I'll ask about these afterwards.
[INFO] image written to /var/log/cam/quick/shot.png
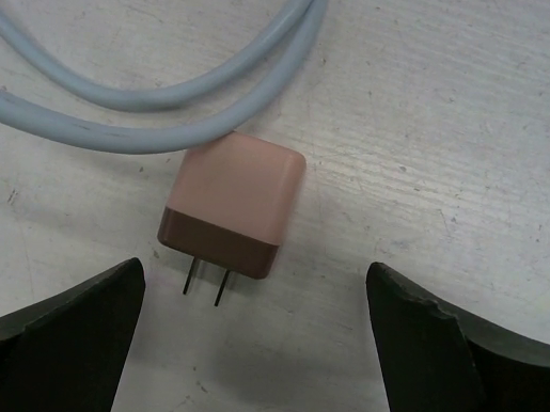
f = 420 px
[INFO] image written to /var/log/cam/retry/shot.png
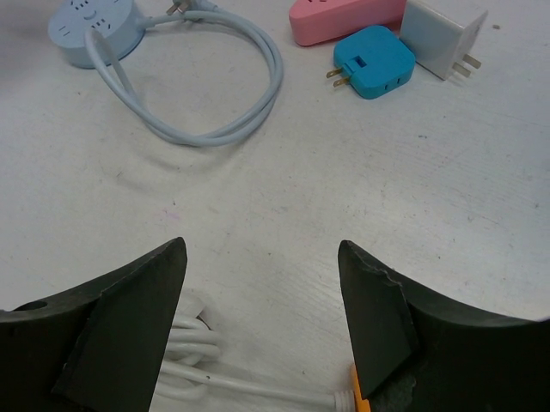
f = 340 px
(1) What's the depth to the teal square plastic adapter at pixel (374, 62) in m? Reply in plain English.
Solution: Estimated at 0.296 m.
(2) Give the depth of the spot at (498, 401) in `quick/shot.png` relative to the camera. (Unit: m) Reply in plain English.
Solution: I'd say 0.064 m.
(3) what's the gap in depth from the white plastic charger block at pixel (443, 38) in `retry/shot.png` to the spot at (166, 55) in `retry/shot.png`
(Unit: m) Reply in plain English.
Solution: 0.097 m farther.
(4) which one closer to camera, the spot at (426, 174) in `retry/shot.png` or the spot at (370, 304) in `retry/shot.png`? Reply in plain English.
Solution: The spot at (370, 304) in `retry/shot.png` is in front.
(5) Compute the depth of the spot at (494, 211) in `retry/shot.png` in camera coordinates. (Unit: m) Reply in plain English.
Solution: 0.246 m from the camera.
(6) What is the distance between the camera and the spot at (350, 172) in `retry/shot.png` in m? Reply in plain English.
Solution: 0.276 m, roughly.
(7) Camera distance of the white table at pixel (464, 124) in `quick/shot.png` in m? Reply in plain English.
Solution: Roughly 0.156 m from the viewpoint.
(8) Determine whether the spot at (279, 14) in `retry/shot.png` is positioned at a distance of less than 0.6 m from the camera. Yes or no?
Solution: Yes
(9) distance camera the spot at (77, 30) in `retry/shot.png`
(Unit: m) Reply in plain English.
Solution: That's 0.358 m.
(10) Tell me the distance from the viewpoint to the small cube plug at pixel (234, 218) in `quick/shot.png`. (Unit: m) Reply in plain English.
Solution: About 0.141 m.
